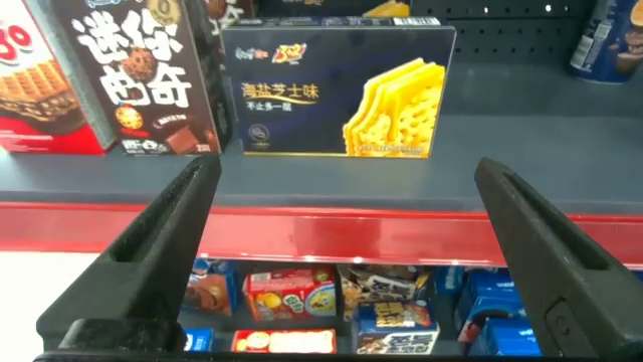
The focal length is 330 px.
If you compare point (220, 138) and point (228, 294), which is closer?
point (220, 138)

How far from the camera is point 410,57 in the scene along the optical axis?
0.226m

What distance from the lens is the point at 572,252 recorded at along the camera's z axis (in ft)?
0.274

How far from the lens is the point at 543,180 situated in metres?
0.253

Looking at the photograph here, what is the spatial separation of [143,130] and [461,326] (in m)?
0.537

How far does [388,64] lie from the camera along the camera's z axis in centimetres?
23.0

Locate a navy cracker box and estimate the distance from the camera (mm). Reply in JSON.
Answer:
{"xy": [346, 96], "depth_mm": 247}

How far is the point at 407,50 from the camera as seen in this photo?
0.732 ft

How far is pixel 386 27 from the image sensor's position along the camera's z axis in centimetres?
21.7

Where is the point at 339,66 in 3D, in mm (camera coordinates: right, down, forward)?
(12, -85, 234)

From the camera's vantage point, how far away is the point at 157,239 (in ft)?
0.277

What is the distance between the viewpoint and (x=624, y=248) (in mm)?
230

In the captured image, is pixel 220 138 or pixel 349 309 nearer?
pixel 220 138

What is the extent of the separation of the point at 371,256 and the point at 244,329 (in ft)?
1.443

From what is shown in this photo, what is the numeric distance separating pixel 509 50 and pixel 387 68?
0.311 meters

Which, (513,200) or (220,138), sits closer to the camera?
(513,200)

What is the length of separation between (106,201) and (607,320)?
28.5cm

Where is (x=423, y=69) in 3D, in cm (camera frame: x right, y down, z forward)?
(7.0, -8.1, 22.9)

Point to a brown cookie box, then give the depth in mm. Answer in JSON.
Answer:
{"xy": [136, 74], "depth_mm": 238}
